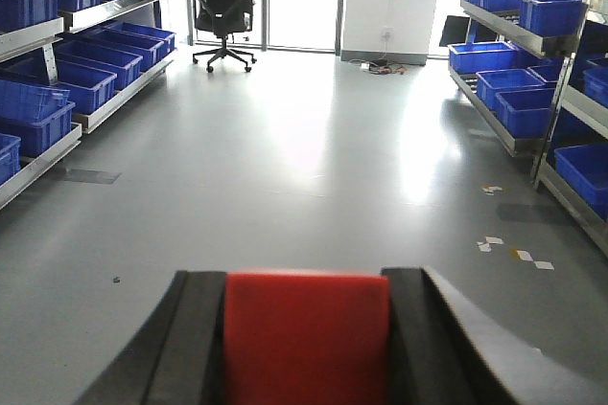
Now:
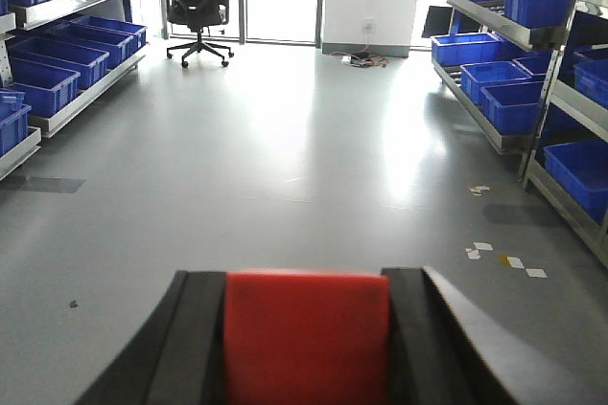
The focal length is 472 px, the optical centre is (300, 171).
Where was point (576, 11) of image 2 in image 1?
[586, 21]
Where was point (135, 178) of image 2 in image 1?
[167, 172]
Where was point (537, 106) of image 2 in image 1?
[549, 111]
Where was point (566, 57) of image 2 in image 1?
[576, 64]
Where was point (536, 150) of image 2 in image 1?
[547, 153]
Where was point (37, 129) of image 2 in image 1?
[79, 125]
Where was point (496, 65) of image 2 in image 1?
[511, 73]
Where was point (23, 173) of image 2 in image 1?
[64, 166]
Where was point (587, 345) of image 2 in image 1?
[589, 330]
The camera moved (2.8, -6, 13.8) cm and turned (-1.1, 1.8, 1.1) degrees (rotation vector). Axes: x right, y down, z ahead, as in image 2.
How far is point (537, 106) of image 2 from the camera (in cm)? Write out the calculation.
In image 1: (549, 111)
Lens distortion: small
Corrected for the turn = (549, 111) rotated by (1.1, -1.8, -1.1) degrees = (530, 98)
Disparity in y = 98 - 106 = -8 px, too small to triangulate
Depth by eye ≈ 226.9 cm
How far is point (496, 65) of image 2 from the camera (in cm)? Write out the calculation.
In image 1: (511, 73)
Lens distortion: small
Corrected for the turn = (511, 73) rotated by (1.1, -1.8, -1.1) degrees = (492, 61)
Disparity in x = 492 - 496 = -4 px, too small to triangulate
Depth by eye ≈ 305.2 cm
